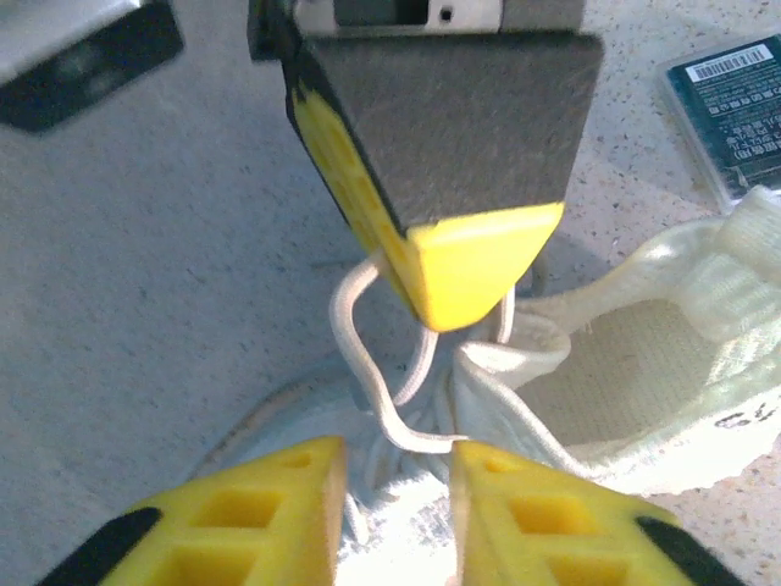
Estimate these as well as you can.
Question: In image coordinates, must the sneaker at (635, 380) move up or down to reach the flat dark rectangle at (732, 116)?
Answer: Up

Question: Answer right or left: which side of the flat dark rectangle at (732, 116) is the gripper on in the image?
Answer: Left

Question: jaws right of the sneaker at (635, 380)?
Answer: No

Question: Is it true that advancing the gripper 20 cm would make its fingertips overshoot the sneaker at (635, 380)?
Answer: Yes

